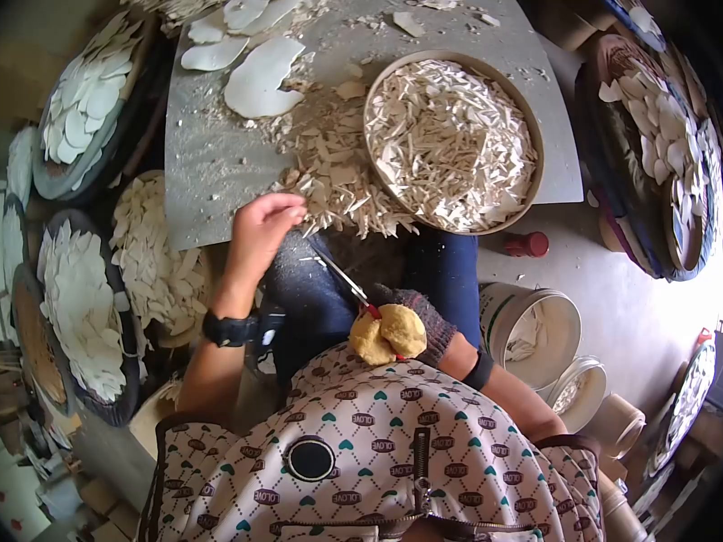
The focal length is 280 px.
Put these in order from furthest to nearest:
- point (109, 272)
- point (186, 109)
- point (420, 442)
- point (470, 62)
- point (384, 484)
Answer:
point (109, 272) → point (186, 109) → point (470, 62) → point (420, 442) → point (384, 484)

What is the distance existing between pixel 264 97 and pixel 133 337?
0.884 metres

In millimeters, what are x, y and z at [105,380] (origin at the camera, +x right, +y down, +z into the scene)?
(-1043, 471, 717)

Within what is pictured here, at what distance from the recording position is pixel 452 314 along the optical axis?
1.469 ft

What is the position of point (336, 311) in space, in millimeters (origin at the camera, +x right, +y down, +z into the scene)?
(-43, 70, 478)

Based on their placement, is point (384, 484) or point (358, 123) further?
point (358, 123)

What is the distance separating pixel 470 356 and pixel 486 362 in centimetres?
2.5

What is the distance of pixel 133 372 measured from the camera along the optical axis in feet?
2.291

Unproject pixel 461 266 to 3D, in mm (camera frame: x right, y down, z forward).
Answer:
(170, -8, 451)

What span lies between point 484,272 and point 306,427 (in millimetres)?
908

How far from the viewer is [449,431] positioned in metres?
0.192

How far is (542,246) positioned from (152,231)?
1223 millimetres

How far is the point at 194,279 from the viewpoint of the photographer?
714 mm

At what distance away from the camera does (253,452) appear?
0.573 ft

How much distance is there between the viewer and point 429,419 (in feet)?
0.674

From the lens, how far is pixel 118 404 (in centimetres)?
73.5

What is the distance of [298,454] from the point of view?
16.8cm

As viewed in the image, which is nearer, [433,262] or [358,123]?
[358,123]

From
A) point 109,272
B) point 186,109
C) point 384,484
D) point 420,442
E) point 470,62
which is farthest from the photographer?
point 109,272

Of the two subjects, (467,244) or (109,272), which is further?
(109,272)

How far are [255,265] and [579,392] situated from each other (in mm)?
1061

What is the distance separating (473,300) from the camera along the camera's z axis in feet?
1.518

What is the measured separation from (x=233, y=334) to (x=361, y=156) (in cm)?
31.1
